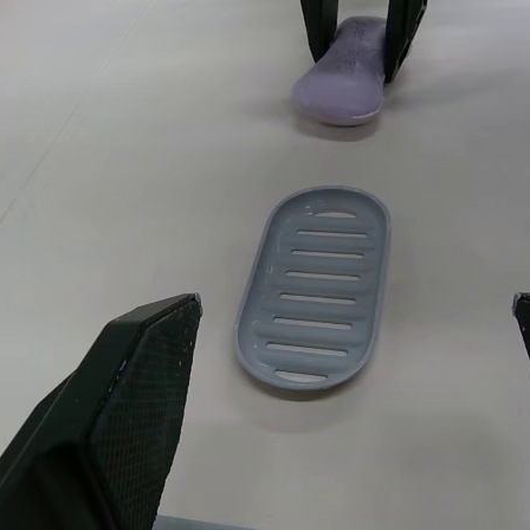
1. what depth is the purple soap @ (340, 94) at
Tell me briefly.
Depth: 255mm.
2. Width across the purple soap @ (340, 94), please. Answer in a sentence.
That'd be about 43mm.
